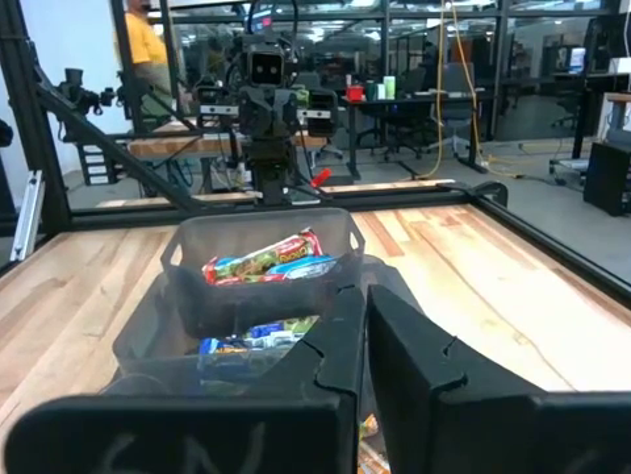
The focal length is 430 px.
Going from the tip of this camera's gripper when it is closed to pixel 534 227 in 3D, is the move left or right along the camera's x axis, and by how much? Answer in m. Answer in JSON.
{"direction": "right", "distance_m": 0.307}

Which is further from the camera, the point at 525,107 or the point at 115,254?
the point at 525,107

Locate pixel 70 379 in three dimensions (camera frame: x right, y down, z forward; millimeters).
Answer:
(-210, 122, 374)

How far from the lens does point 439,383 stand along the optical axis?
0.199ft

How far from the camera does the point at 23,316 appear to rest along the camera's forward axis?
1.565ft

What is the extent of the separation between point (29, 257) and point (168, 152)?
112.8 centimetres

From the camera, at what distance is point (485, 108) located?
190.66 inches

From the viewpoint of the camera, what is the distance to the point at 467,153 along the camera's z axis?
16.724 ft

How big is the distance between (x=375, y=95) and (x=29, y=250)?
395.7cm

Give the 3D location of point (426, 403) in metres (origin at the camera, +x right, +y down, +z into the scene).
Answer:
(0.017, 0.025, 0.063)

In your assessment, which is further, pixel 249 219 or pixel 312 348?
pixel 249 219

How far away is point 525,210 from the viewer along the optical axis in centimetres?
334.8

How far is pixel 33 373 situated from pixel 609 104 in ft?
15.440

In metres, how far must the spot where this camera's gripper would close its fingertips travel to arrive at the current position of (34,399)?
0.360

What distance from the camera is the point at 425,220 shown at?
0.716m

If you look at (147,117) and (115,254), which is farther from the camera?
(147,117)

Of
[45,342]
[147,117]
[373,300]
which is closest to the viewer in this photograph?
[373,300]

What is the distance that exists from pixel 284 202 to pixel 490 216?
1.166ft

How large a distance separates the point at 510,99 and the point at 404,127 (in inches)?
48.57

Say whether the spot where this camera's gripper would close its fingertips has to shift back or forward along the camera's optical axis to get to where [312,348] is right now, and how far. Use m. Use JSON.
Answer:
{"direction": "back", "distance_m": 0.037}

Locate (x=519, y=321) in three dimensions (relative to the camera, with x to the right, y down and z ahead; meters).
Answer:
(0.204, 0.084, 0.419)

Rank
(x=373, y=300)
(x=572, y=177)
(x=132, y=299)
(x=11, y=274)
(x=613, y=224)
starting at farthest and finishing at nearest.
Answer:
(x=572, y=177), (x=613, y=224), (x=11, y=274), (x=132, y=299), (x=373, y=300)

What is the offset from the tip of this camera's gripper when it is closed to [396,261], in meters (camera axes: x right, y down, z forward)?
(0.093, 0.014, 0.459)

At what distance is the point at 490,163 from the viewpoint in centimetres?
476.3

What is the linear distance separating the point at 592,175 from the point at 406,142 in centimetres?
223.2

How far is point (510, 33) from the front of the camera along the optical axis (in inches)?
174.35

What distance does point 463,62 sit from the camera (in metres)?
4.383
